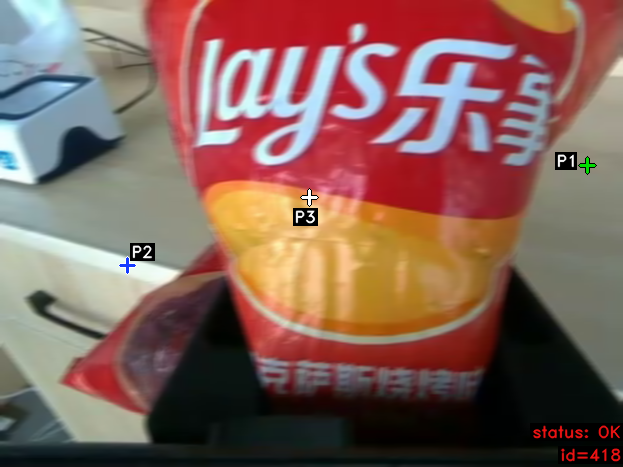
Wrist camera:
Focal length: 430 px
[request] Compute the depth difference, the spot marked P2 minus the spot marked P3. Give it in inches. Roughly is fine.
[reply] 9 in
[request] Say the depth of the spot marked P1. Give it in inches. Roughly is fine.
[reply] 12 in
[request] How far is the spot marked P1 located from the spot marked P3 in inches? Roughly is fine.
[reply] 12 in
